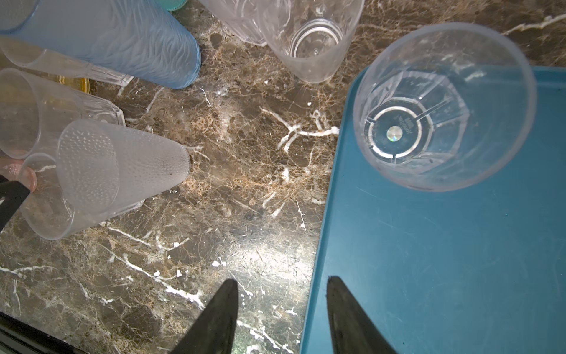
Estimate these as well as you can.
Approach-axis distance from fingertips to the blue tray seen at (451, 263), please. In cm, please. 7.4 centimetres.
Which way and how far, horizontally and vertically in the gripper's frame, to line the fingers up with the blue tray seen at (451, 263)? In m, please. 0.162 metres right, then 0.068 metres down.
